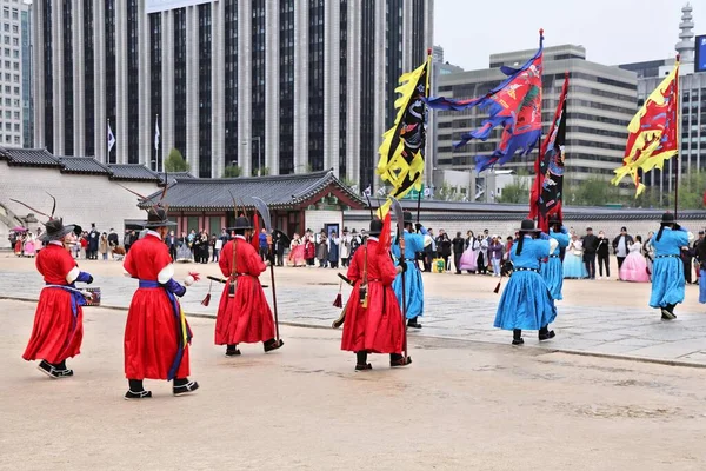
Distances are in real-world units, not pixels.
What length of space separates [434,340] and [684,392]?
14.2 feet

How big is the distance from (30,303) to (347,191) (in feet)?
87.8

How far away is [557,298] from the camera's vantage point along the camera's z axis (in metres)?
16.3

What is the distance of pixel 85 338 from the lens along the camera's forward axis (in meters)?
12.6

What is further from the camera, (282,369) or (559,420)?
(282,369)

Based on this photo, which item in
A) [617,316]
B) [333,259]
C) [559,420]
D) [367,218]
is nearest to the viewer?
[559,420]

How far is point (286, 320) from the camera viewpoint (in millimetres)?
14609

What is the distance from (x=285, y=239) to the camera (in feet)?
43.2

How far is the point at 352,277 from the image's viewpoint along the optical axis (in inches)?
390

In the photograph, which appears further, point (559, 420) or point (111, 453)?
point (559, 420)

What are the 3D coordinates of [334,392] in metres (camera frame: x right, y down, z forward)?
(-0.17, 1.48, 8.35)

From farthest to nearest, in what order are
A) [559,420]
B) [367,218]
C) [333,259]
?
1. [367,218]
2. [333,259]
3. [559,420]

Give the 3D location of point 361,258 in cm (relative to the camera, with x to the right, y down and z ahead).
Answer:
(10, 26, 987)

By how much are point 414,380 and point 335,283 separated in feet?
52.9

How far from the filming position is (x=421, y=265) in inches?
1414

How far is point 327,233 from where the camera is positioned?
39.7 m

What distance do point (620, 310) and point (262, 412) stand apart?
1079 cm

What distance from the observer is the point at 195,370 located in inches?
384

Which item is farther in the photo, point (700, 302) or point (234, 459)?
point (700, 302)

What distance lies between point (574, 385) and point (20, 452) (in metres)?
5.23

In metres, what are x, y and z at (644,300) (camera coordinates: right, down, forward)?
(6.19, 1.39, 18.86)

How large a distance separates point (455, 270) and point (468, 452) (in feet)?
85.3

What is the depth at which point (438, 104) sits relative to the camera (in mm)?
13352
